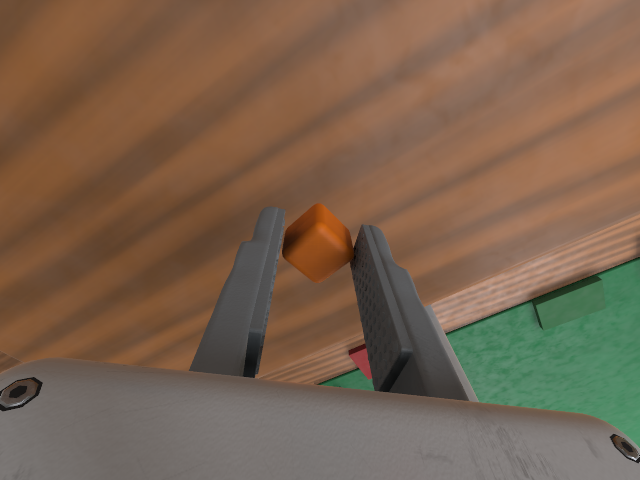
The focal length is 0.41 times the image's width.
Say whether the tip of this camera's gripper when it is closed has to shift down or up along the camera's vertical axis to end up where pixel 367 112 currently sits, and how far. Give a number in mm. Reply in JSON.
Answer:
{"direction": "up", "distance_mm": 89}

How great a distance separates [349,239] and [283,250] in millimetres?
32

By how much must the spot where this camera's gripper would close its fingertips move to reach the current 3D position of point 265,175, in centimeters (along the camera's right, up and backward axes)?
(-4.6, 4.6, -9.2)

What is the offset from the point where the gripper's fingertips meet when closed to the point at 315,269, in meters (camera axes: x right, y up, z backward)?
(-0.001, -0.022, 0.017)

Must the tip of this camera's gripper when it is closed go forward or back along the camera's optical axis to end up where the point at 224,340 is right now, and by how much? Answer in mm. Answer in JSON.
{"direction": "back", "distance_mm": 83}

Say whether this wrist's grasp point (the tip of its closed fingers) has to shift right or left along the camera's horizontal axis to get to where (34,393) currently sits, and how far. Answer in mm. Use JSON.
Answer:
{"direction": "left", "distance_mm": 36}

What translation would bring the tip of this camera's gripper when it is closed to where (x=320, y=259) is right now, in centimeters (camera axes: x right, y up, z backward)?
(0.1, -1.7, 2.0)

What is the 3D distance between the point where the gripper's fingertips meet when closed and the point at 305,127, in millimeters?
108

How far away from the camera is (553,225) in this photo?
0.887ft

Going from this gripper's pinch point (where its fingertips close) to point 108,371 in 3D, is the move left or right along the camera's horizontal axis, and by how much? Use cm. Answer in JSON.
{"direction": "left", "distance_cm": 3.1}

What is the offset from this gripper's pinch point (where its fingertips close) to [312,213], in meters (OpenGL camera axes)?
(-0.003, 0.004, 0.017)

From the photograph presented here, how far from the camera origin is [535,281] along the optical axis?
1288 mm

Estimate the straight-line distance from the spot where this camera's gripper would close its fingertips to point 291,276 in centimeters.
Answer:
15.9

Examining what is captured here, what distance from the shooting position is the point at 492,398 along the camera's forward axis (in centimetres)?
176.8

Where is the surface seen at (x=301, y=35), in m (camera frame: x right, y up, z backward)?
(-0.012, 0.137, -0.188)

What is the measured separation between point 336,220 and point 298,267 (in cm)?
3.0

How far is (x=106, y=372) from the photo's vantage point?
0.041 metres

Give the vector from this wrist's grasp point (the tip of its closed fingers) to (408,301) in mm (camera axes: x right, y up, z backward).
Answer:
(29, -28, 57)

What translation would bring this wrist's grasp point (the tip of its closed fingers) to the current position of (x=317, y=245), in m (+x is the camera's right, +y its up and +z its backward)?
(0.000, -0.011, 0.024)

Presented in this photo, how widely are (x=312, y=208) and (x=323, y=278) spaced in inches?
1.33
